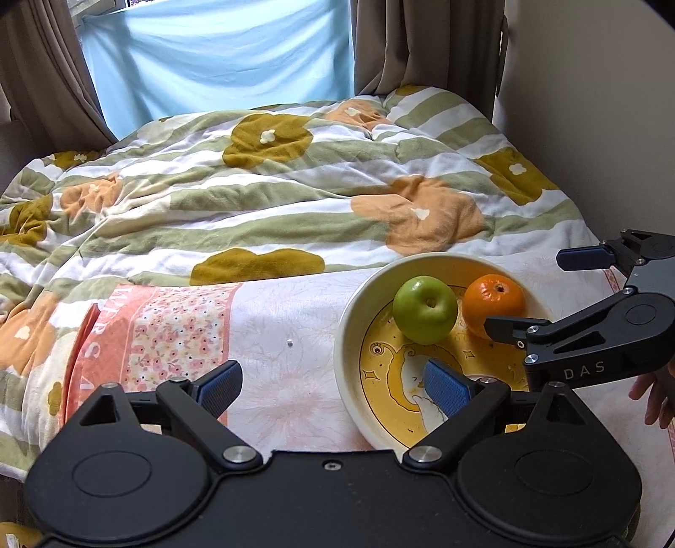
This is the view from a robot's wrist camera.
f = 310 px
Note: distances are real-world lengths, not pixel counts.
Input: How far are the spot at 115,123 and the spot at 364,74 from each other? Tell me briefly.
Output: Straight line: 1.148 m.
Input: Which has the larger depth value, the spot at 335,320 or the spot at 115,123? Tell me briefly.
Output: The spot at 115,123 is the farther one.
Input: depth of the spot at 236,116
Tell me briefly.
Output: The depth is 0.842 m.
Input: If I'm looking through this camera, how far away is the spot at 492,167? Tell me briefly.
Output: It's 0.740 m away.
Input: Which is the far one, the spot at 364,74 or the spot at 527,462? Tell me briefly.
Output: The spot at 364,74 is further.
Input: distance between the spot at 335,320 and the spot at 527,462? Tell me briefly.
Output: It's about 0.231 m.
